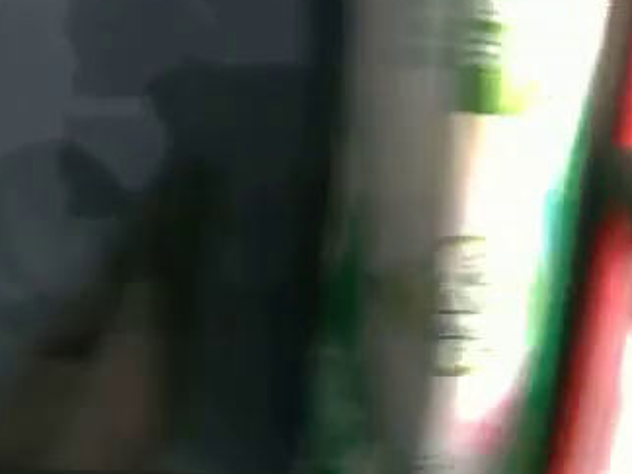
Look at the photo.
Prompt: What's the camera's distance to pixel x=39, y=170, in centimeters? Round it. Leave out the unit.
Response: 15

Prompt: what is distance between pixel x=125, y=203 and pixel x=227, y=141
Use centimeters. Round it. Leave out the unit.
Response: 3

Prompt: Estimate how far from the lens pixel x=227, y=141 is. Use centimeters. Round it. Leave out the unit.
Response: 14

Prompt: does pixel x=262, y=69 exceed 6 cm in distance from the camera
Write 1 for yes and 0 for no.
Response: 1

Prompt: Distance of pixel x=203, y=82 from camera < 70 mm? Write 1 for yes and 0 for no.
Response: 0

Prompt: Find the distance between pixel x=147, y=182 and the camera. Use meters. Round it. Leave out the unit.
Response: 0.15

